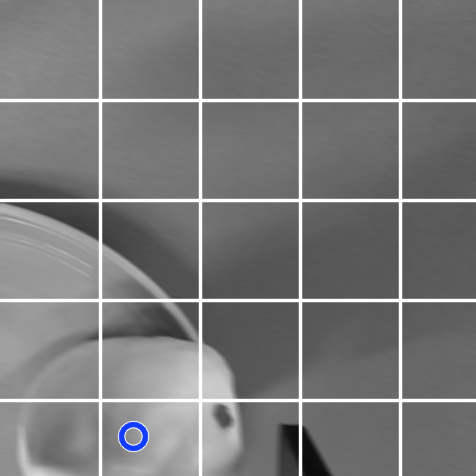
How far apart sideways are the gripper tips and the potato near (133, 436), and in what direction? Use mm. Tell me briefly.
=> Something like 1 mm left.
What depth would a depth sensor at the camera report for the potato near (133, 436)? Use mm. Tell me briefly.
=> Somewhere near 136 mm.
